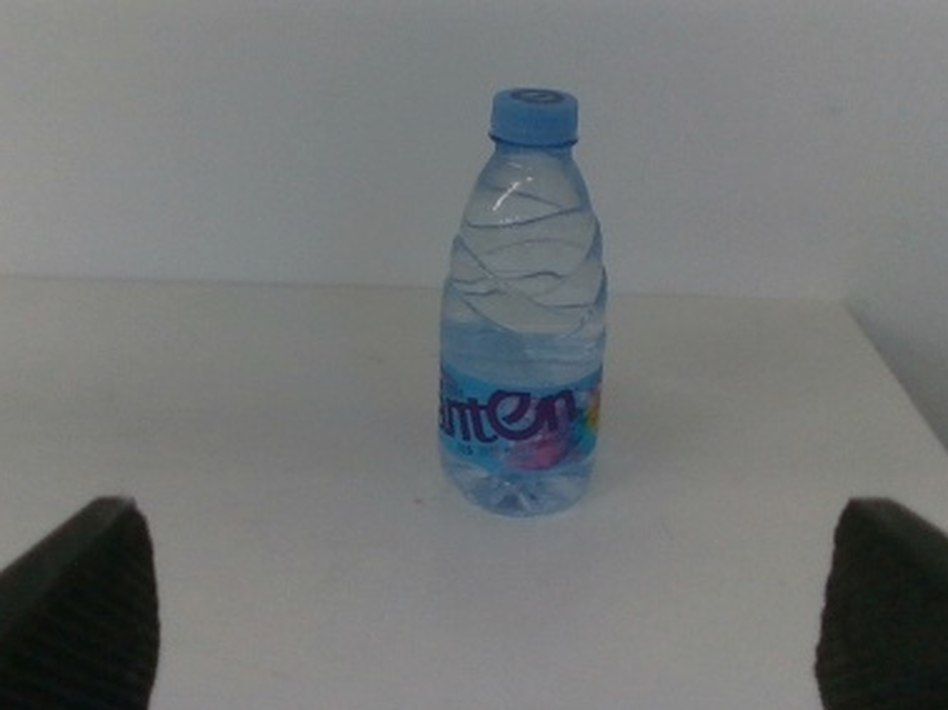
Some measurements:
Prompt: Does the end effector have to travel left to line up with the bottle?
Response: No.

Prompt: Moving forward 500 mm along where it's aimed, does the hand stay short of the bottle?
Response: No.

